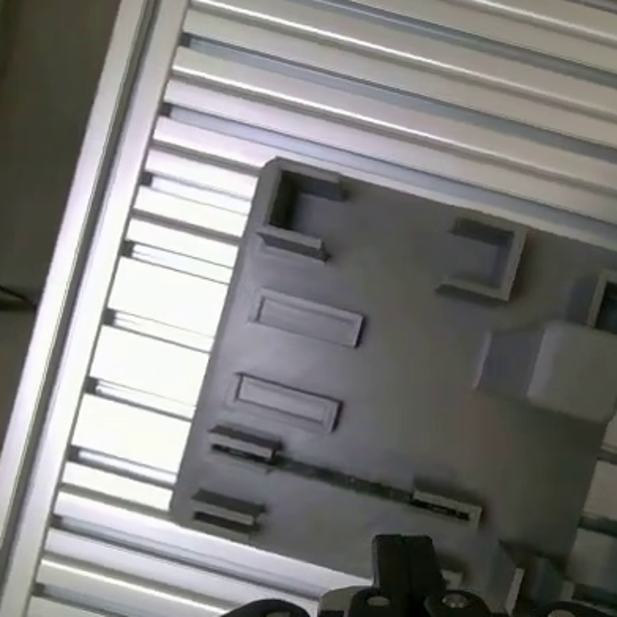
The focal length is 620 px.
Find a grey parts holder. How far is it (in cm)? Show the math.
Location: (351, 420)
Opposite edges: (216, 339), (600, 443)
Size in pixels = sqrt((600 - 216)^2 + (443 - 339)^2) = 398 px
Actual size: about 21.6 cm
Depth = focal length * actual size / size in pixels = 620 * 21.6 / 398 = 33.6 cm
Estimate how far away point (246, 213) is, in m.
0.35
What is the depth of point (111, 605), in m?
0.35
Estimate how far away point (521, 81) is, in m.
0.34
